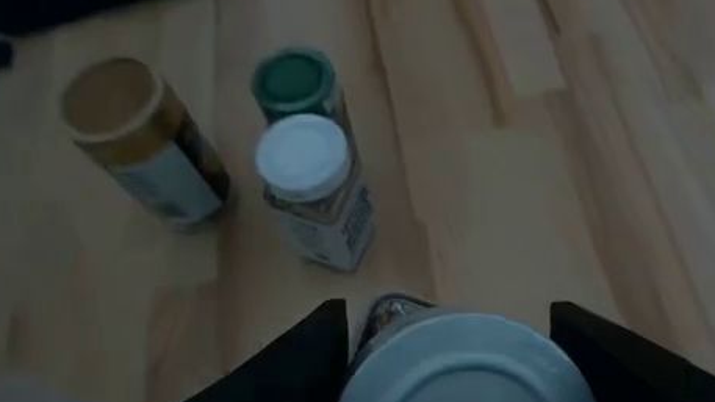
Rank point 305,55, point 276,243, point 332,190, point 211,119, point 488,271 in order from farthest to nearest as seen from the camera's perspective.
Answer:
point 211,119, point 276,243, point 488,271, point 305,55, point 332,190

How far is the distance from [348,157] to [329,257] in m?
0.082

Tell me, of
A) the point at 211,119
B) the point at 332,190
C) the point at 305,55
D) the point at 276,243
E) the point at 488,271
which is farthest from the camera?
the point at 211,119

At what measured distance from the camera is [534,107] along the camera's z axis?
37.9cm

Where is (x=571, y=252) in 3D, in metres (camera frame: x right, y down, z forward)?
(0.141, 0.034, 0.320)

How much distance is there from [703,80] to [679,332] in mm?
205

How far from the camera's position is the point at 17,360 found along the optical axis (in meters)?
0.342

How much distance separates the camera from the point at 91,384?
0.327 m

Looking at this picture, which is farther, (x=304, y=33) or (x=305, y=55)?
(x=304, y=33)

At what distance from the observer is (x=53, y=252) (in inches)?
14.90

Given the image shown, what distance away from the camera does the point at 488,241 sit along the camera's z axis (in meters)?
0.332

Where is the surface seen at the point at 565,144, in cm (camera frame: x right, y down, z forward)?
(15.2, -4.1, 36.0)

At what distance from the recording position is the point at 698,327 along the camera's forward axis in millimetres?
284

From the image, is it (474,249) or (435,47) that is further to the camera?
(435,47)

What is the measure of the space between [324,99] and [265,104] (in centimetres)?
3.1

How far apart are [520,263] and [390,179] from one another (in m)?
0.109

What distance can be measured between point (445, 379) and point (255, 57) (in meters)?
0.409

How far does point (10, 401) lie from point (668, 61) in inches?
20.45

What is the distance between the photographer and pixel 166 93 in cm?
29.1

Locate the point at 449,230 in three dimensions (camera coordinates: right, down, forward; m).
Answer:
(0.063, 0.020, 0.341)

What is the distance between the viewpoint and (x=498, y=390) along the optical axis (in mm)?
73

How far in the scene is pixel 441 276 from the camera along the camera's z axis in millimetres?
326

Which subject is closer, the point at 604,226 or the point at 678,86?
the point at 604,226
